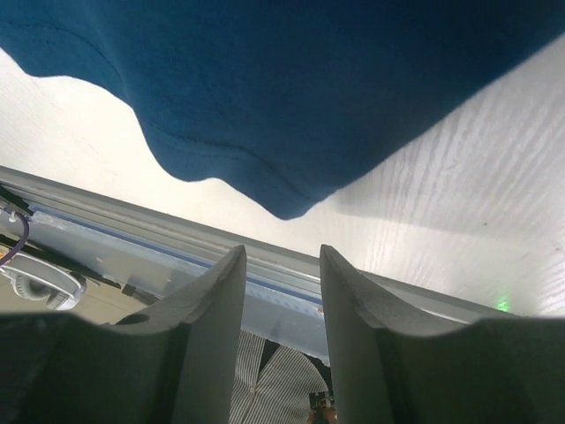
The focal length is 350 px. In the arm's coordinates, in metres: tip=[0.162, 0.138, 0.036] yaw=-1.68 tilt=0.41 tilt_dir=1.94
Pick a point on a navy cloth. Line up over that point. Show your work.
Navy cloth: pixel (281, 99)
Going straight down, the gripper lands at: (302, 202)
Offset right in the picture ~ -0.007 m
Offset up in the picture ~ 0.069 m
Picture right, in the arm's axes = (cos(yaw), sin(yaw)) = (cos(-1.68), sin(-1.68)) = (-0.109, -0.994)
Picture up, in the arm's axes = (-sin(yaw), cos(yaw)) = (0.994, -0.109)
Move = offset right * picture right + offset up * picture up = -0.007 * (-0.109, -0.994) + 0.069 * (0.994, -0.109) = (0.069, -0.001) m
Target = tip + move = (0.162, 0.138) + (0.069, -0.001) = (0.231, 0.137) m
Length of the move = sqrt(0.069**2 + (-0.001)**2) = 0.069 m
Lined up already (within 0.02 m)? 0.069 >= 0.02, so no
